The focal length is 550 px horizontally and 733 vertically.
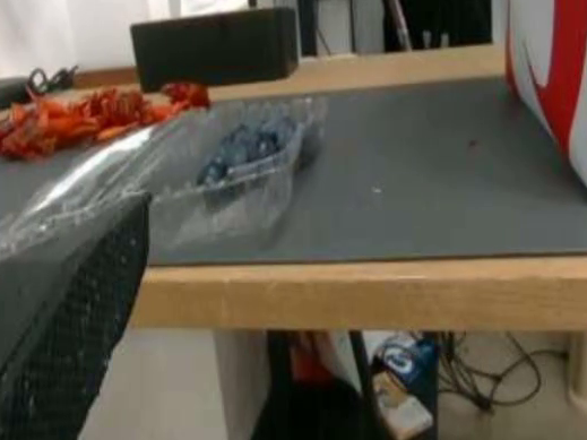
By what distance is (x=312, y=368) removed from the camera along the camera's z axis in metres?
1.466

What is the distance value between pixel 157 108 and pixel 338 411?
908 millimetres

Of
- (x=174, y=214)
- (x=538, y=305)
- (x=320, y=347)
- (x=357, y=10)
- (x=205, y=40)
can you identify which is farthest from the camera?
(x=357, y=10)

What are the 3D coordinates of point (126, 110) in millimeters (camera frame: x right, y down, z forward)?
(-180, -89, 608)

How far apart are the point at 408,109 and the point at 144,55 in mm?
453

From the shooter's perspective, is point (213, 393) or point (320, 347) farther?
point (320, 347)

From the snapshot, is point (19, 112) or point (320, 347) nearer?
point (19, 112)

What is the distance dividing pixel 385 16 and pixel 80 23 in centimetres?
208.1

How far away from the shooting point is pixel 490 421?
1.388 m

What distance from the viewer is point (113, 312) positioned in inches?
4.16

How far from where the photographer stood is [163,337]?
3.970ft

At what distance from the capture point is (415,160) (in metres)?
0.403

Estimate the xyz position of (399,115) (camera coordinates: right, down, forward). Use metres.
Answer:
(0.103, -0.074, 0.521)

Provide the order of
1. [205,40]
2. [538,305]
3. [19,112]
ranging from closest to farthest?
[538,305] < [19,112] < [205,40]

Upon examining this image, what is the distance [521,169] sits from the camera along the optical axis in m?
0.357

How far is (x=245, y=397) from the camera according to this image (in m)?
1.329

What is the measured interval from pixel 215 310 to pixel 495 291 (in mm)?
145

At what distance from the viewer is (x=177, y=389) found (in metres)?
1.237

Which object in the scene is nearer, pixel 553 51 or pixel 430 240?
pixel 430 240

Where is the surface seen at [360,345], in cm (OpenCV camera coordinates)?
(15.5, 21.6, 126.5)

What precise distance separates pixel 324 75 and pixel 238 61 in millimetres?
128

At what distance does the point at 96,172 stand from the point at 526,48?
0.315 metres

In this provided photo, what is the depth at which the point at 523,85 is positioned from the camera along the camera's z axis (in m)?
0.443
